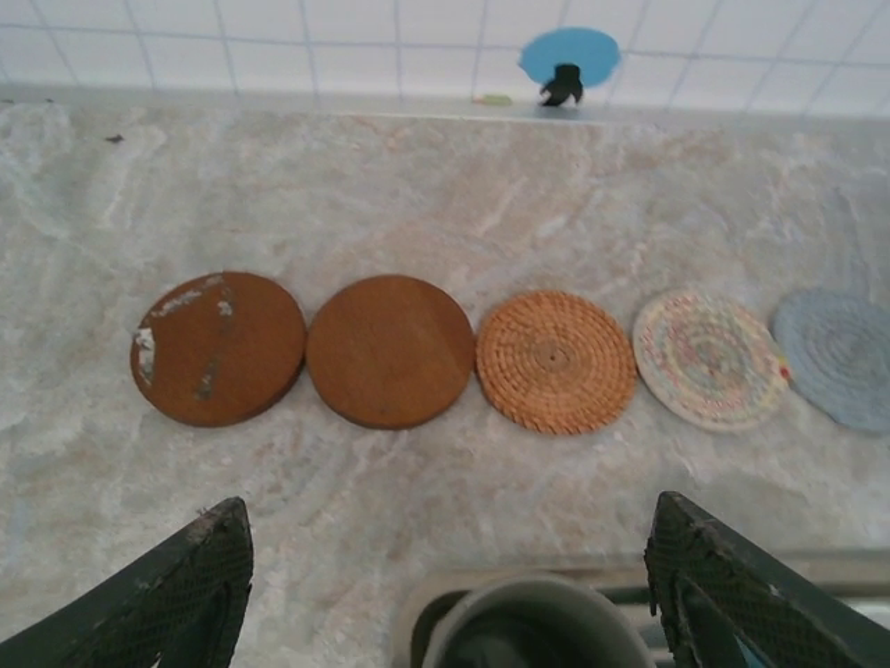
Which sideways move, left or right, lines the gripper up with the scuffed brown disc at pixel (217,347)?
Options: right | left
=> left
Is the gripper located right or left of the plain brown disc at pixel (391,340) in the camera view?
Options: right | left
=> right
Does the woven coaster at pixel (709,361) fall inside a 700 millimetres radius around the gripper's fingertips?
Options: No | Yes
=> Yes
